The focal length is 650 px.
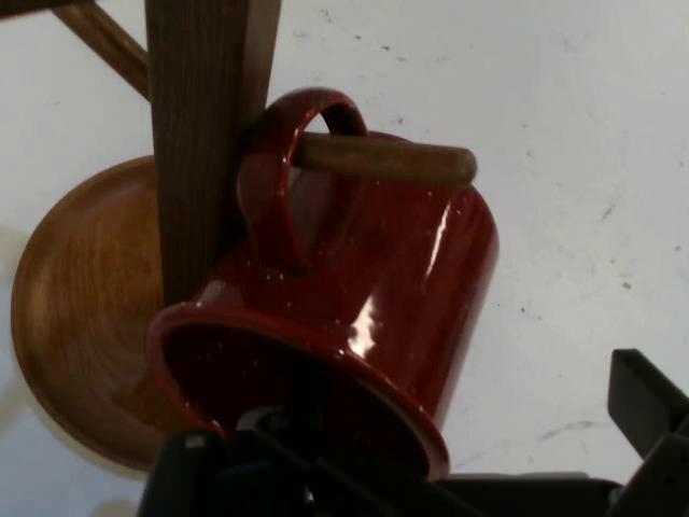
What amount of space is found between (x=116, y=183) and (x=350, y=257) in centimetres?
17.5

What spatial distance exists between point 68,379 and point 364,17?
289mm

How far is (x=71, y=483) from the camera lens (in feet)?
0.840

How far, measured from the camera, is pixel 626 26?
0.474 meters

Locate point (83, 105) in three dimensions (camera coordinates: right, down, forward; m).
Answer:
(-0.137, -0.080, 0.345)

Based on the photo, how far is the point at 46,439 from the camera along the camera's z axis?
26.2cm

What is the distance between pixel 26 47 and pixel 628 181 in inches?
13.90

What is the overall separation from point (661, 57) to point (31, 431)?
45.5cm

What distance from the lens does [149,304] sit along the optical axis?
0.913 feet

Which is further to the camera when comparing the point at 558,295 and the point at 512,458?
the point at 558,295

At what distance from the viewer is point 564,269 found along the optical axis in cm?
35.7

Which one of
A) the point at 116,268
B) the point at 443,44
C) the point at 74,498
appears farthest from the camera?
the point at 443,44

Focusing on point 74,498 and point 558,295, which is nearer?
point 74,498

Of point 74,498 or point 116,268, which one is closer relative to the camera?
point 74,498

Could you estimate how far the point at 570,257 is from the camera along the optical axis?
361 millimetres

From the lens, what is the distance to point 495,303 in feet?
1.106

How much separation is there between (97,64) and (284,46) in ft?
0.354

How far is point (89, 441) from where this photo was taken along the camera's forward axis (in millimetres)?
254

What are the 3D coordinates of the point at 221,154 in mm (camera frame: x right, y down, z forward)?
(-30, -25, 156)

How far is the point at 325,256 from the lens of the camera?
0.544 feet

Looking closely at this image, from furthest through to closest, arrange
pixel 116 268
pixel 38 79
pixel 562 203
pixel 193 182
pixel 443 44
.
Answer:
pixel 443 44 > pixel 562 203 > pixel 38 79 > pixel 116 268 > pixel 193 182

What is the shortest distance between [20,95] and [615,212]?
0.333m

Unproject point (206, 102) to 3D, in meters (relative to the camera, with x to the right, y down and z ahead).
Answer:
(-0.030, -0.034, 0.143)
